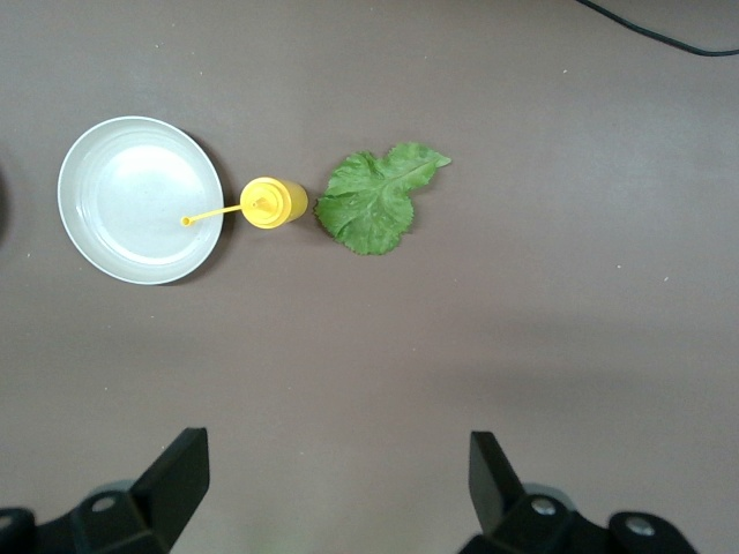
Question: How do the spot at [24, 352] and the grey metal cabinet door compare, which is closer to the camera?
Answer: not visible

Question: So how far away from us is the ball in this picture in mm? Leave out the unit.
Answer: no ball visible

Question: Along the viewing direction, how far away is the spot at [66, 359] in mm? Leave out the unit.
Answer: 593

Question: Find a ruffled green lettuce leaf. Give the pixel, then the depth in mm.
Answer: [375, 200], 538 mm

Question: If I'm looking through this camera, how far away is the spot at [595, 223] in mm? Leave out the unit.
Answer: 559

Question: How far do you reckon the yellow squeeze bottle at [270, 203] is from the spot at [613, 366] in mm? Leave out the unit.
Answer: 492

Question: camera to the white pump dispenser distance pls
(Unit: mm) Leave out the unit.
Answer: not in the image

